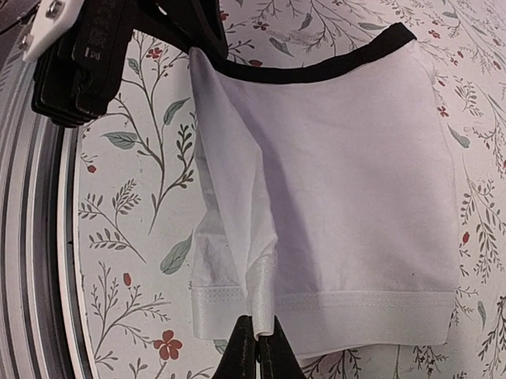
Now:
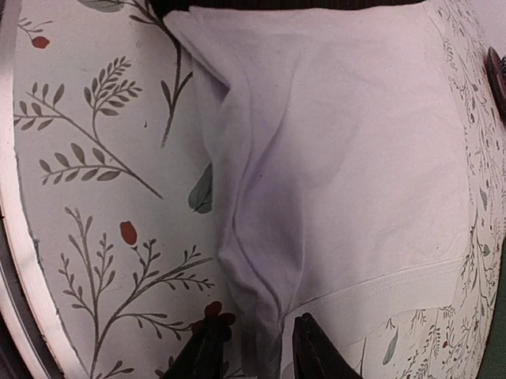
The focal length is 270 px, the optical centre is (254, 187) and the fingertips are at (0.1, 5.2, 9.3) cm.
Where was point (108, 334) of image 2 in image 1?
[108, 333]
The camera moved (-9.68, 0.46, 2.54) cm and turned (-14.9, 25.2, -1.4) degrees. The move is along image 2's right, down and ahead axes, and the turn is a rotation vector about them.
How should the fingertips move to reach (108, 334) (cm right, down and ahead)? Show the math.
Match in image 1: (108, 333)
Lens distortion: too large to triangulate
Depth by eye ≈ 7.9 cm
Right of the camera ≈ -5.4 cm
Down from the camera ≈ 5.4 cm
Offset = (right, down, depth) − fingertips = (-5.4, 5.4, 7.9) − (0.1, 5.2, 9.3) = (-5.5, 0.2, -1.4) cm
Between the fingers? no
